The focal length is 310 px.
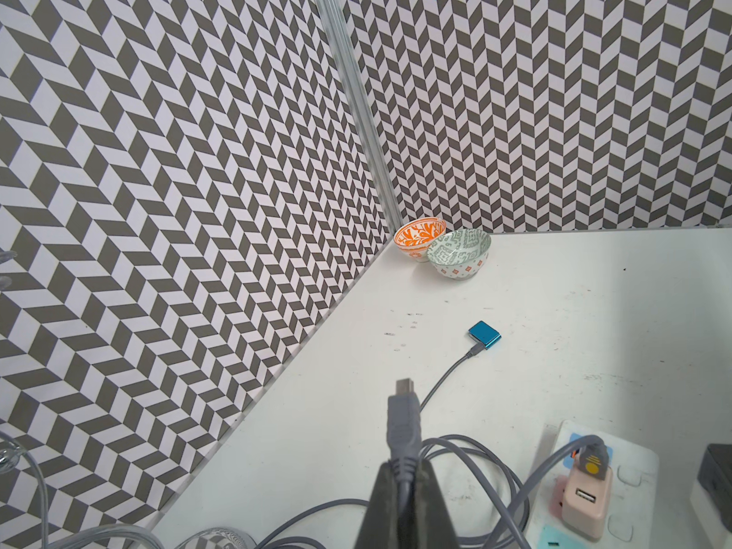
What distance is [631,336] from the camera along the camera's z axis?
348 mm

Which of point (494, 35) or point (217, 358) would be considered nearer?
point (217, 358)

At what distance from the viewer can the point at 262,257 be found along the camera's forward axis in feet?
1.78

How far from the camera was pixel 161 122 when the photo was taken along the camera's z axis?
0.43 metres

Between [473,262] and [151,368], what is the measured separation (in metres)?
0.49

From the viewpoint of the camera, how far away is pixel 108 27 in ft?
1.27

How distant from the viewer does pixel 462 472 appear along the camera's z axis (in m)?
0.30

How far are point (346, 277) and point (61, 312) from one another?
451 millimetres

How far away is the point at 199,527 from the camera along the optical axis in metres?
0.37

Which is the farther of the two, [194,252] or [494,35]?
[494,35]

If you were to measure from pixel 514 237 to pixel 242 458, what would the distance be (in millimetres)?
585

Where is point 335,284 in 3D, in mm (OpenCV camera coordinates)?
(-62, 24, 679)

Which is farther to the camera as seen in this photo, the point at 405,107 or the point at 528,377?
the point at 405,107

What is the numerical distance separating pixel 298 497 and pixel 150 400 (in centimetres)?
22.8

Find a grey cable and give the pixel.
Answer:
[470,456]

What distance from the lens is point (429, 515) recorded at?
0.211ft

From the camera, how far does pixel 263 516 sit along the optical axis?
0.35 metres

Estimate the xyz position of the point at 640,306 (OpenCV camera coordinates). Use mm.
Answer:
(362, 39, 375)
